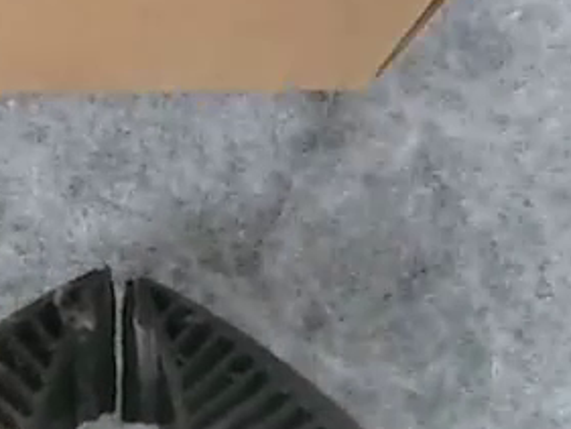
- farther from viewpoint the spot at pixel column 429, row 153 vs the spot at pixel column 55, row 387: The spot at pixel column 429, row 153.
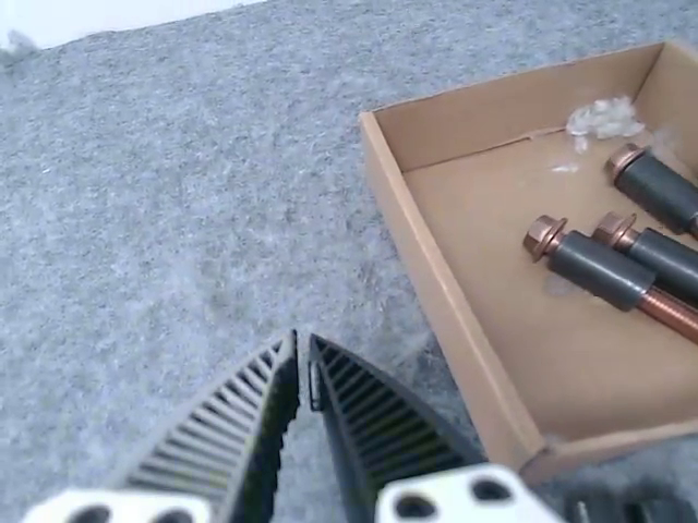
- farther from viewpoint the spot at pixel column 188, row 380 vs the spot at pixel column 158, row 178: The spot at pixel column 158, row 178.
